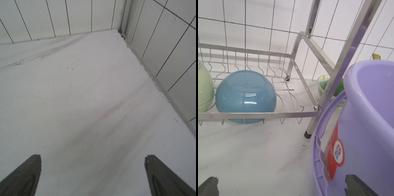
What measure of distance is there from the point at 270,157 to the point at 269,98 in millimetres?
98

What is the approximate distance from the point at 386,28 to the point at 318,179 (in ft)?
1.754

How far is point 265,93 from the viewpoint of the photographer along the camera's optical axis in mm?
220

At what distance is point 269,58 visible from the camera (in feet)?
1.336

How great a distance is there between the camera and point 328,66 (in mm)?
231

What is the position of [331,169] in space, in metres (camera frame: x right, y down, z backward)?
(0.036, 0.071, -0.142)

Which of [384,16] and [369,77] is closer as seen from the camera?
[369,77]

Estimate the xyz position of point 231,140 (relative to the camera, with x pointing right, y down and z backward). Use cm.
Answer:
(-11.9, 7.5, -22.8)

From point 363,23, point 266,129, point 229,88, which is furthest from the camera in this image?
point 266,129

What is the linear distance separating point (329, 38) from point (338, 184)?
0.435m

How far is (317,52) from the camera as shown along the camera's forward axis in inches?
10.37

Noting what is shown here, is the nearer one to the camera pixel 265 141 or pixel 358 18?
pixel 358 18

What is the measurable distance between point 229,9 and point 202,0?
65 millimetres

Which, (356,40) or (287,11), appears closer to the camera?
(356,40)

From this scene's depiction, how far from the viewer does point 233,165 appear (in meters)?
0.197

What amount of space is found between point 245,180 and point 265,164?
0.040m

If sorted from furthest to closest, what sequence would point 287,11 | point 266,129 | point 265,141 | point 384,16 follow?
point 384,16 > point 287,11 > point 266,129 > point 265,141

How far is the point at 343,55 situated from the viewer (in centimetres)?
19.3

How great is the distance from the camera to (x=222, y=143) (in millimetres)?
219

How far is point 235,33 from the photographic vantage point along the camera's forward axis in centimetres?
37.4

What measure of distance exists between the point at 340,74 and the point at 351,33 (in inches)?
1.96

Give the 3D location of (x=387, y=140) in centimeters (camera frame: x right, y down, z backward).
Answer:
(4.5, 2.0, -7.3)

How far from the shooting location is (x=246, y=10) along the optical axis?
1.168 feet
